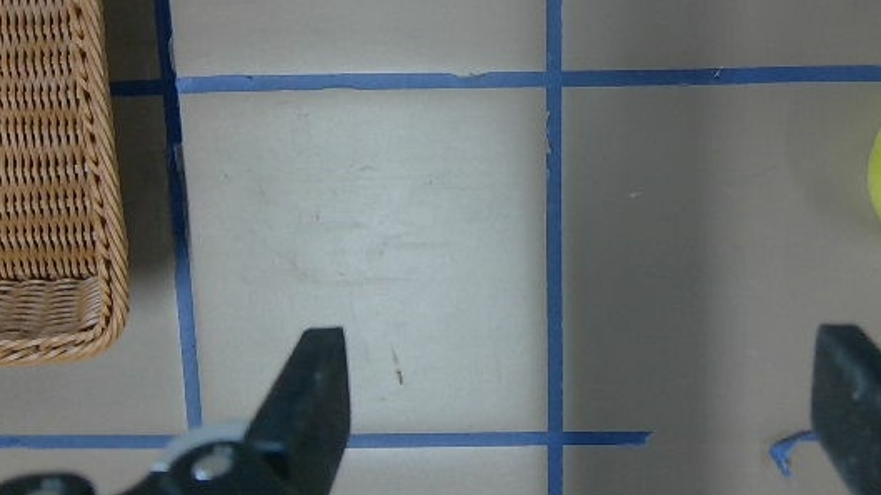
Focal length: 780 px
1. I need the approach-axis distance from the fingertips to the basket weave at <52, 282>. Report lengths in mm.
297 millimetres
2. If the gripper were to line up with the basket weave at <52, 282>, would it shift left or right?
Left
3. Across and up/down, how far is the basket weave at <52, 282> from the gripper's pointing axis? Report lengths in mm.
308 millimetres left, then 104 millimetres down
